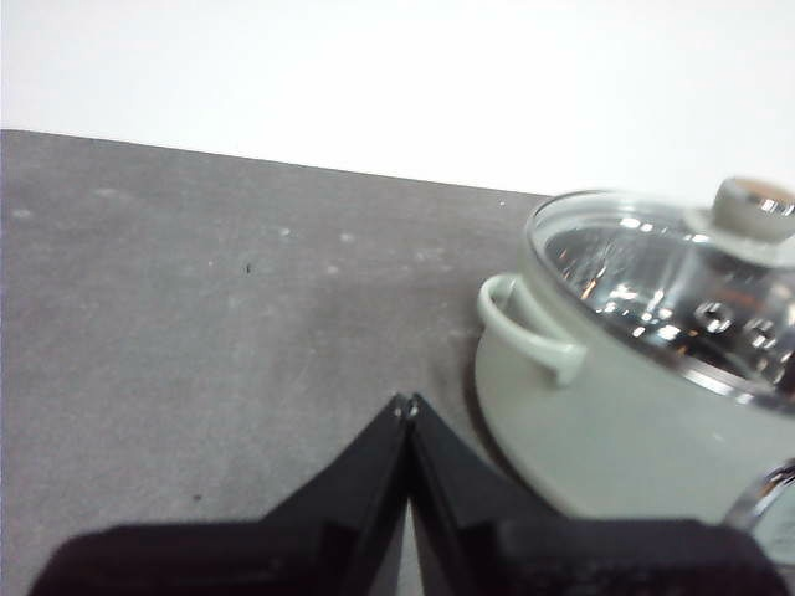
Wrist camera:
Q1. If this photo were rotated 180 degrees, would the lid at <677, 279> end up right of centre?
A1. no

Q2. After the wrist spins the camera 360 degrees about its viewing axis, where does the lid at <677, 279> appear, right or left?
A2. right

